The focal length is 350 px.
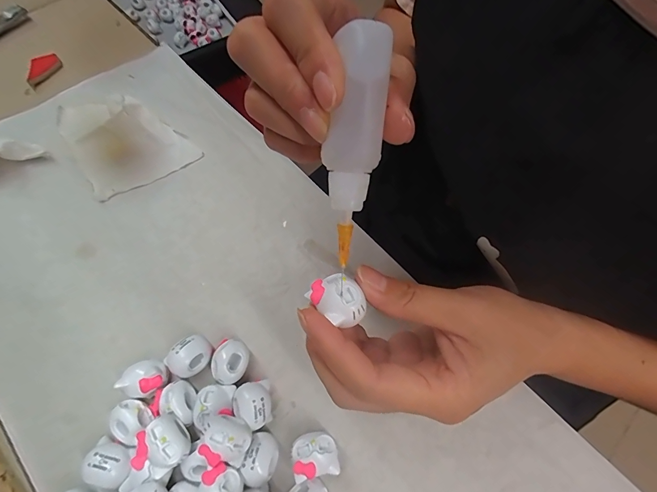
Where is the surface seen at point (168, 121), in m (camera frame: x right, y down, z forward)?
(-0.133, -0.103, 0.295)

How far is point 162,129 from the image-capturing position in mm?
293

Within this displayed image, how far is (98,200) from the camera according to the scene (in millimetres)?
266

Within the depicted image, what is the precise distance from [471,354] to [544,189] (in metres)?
0.109

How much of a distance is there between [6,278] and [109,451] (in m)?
0.146

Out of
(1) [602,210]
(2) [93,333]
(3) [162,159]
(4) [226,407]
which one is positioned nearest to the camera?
(1) [602,210]

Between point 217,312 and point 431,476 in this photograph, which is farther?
point 217,312

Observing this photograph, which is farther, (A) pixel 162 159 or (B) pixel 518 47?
(A) pixel 162 159

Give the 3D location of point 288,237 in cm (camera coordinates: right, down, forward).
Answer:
(-2.9, -0.6, 26.0)

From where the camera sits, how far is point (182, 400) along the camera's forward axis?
7.92 inches

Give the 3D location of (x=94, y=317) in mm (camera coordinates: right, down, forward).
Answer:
(-155, 47, 234)

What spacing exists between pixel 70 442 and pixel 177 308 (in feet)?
0.302

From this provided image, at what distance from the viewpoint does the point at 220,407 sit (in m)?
0.201

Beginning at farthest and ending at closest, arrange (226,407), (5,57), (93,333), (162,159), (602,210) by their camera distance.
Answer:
(5,57), (162,159), (93,333), (226,407), (602,210)

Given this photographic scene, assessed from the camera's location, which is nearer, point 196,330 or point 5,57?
point 196,330

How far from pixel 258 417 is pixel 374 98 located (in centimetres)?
17.4

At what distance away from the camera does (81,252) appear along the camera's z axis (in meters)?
0.251

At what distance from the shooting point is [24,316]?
23.3 cm

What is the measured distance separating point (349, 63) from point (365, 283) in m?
0.087

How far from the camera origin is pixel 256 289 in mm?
246

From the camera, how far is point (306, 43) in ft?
0.406

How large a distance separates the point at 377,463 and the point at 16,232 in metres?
0.292

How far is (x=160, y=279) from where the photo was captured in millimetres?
247
